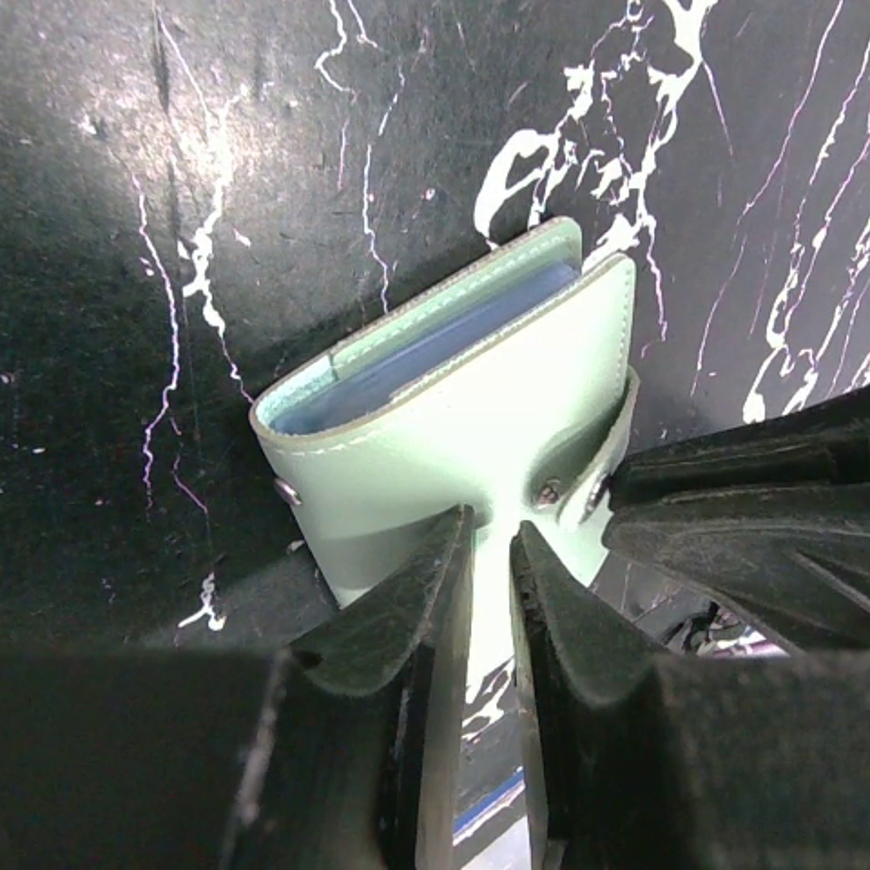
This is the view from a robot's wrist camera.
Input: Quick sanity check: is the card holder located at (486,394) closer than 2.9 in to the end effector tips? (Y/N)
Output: Y
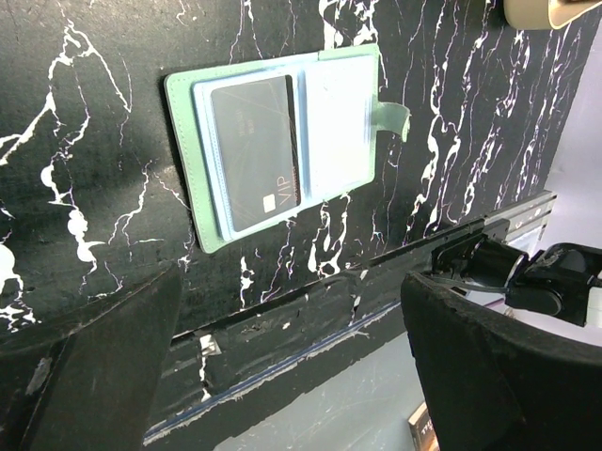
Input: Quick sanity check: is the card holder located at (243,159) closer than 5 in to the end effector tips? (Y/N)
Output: Y
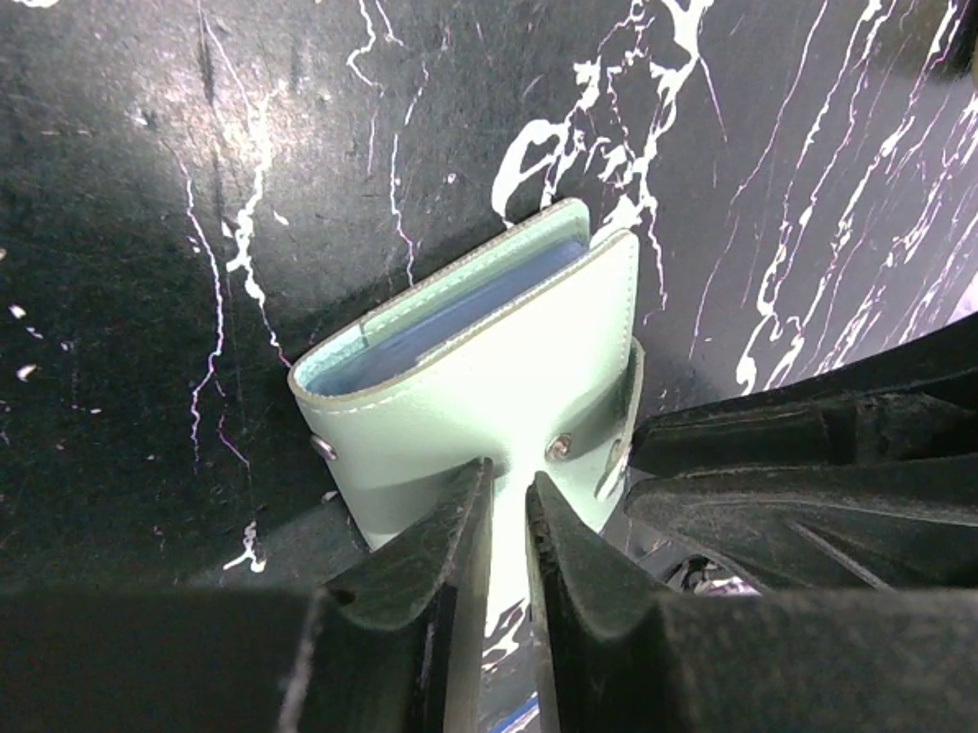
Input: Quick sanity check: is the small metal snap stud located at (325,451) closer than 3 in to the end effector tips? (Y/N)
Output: Y
